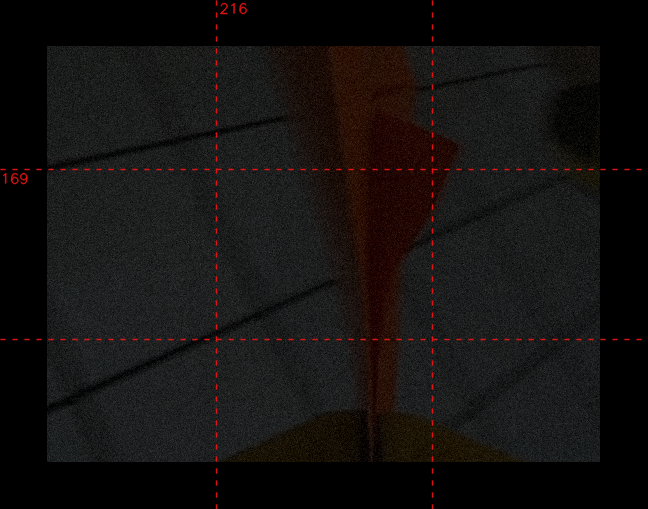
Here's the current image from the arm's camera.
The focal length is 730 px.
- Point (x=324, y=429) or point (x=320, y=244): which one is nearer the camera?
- point (x=324, y=429)
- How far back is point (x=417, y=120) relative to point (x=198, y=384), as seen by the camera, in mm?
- 164 millimetres
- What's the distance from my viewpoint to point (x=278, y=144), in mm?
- 417 millimetres
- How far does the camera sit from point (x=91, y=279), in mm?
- 325 millimetres
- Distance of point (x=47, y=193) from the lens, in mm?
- 328 millimetres
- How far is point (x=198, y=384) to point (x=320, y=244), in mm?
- 110 millimetres
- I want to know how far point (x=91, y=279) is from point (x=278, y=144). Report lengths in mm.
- 141 millimetres
